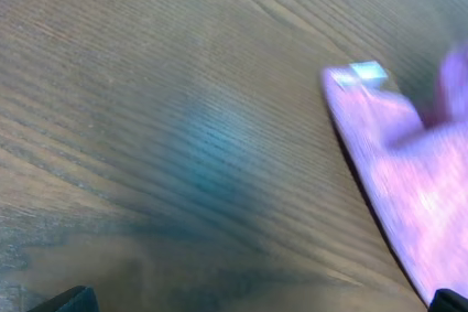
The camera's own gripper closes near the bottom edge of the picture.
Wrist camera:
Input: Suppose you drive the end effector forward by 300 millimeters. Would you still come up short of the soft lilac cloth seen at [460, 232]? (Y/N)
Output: N
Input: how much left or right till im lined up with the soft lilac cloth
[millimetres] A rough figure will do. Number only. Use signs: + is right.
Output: +150
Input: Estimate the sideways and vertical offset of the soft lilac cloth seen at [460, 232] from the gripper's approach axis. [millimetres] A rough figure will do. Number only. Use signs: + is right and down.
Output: +150, +79
